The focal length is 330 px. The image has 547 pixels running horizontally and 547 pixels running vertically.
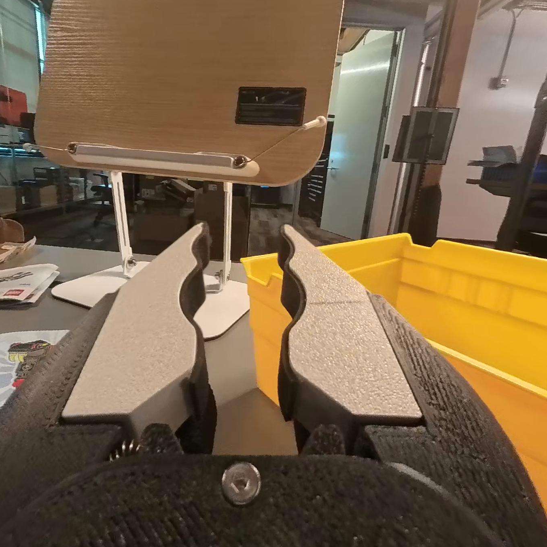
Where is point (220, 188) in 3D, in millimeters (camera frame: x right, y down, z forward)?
(-674, -1039, 3849)

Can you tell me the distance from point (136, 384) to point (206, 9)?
1.349ft

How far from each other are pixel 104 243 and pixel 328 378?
138.02 inches

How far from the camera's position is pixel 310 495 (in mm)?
51

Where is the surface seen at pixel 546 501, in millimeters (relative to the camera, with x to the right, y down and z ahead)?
(86, 72, 117)

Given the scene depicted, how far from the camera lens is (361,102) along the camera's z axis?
4126 mm

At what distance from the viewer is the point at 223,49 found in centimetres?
33.2

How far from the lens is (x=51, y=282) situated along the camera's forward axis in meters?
0.38

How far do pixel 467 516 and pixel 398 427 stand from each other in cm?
1.5

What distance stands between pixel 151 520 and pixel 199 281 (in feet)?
0.23

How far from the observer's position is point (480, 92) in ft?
13.93

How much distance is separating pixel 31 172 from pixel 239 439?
16.603 ft

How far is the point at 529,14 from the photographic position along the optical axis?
4012mm

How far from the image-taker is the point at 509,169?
79.95 inches

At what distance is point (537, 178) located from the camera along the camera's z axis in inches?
72.19

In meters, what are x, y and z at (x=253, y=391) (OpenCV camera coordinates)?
(-0.018, 0.089, 0.253)

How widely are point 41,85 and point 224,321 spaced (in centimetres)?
35.5

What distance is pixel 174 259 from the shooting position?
106mm
